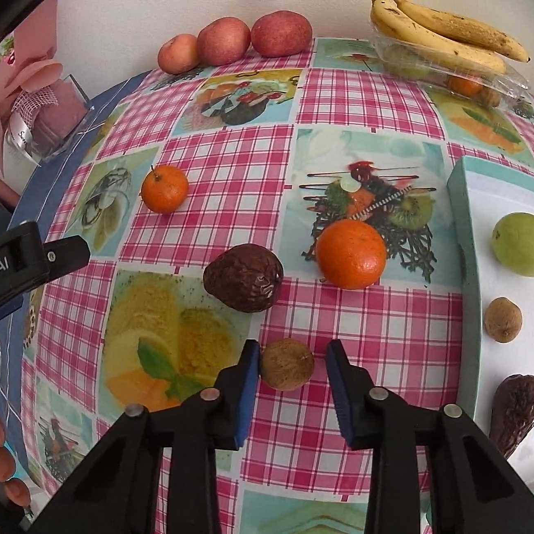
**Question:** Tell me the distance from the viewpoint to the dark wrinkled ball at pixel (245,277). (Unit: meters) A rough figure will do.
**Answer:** 0.12 m

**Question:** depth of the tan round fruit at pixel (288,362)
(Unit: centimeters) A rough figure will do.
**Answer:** 11 cm

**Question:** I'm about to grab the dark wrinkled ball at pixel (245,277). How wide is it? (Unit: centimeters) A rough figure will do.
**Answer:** 4 cm

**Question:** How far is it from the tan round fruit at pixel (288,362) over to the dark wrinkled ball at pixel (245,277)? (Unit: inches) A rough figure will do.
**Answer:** 2 in

